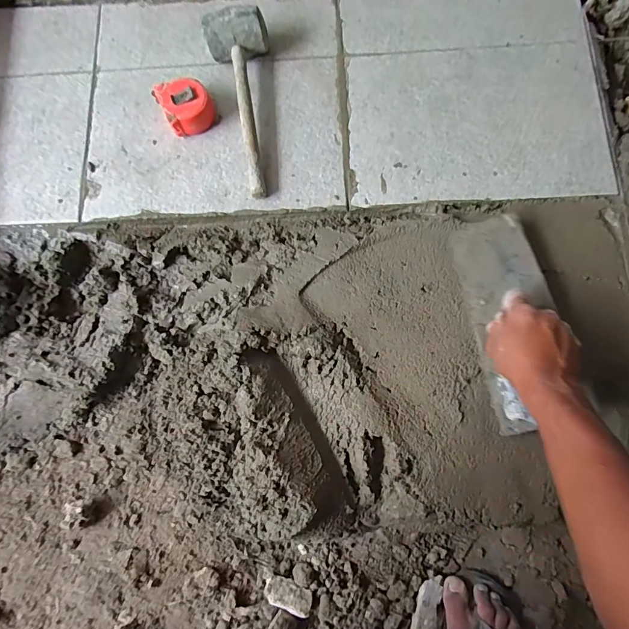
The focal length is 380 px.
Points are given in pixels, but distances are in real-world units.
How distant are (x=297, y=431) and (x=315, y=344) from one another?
0.120 m

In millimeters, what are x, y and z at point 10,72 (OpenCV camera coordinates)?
(-488, -388, 687)

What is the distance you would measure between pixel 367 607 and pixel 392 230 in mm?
543

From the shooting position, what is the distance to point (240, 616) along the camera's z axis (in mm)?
514

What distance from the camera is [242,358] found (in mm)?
513

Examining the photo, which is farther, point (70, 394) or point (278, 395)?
point (70, 394)

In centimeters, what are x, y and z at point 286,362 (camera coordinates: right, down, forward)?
(-3.8, 6.9, 53.7)

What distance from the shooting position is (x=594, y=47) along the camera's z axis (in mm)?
614

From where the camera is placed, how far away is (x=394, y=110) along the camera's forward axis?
61.8 cm

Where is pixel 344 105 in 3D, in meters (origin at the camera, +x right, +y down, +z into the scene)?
(0.051, -0.328, 0.627)

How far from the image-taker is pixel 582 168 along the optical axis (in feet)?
1.849

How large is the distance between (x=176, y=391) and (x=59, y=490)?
0.817 ft

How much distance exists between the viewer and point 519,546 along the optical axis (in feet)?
1.616

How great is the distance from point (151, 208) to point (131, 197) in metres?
0.040

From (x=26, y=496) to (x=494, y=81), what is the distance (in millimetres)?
971

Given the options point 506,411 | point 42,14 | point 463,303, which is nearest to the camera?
point 506,411

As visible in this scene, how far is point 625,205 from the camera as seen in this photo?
54.5cm

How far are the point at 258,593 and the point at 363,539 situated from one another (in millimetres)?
169

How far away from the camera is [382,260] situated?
563 millimetres

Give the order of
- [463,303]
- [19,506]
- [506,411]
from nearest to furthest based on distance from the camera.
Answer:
[506,411] < [463,303] < [19,506]

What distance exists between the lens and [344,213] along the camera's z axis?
23.21 inches

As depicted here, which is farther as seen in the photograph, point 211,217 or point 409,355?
point 211,217

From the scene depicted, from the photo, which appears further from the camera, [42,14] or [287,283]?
[42,14]
